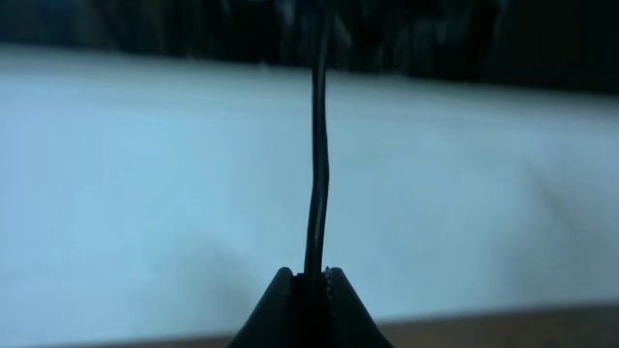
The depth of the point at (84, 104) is 304 millimetres.
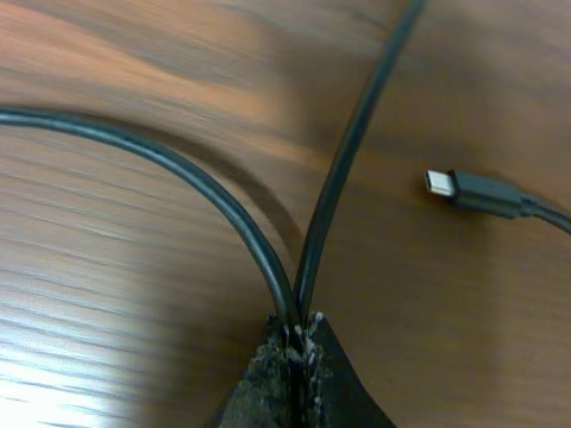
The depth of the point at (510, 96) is 131 millimetres.
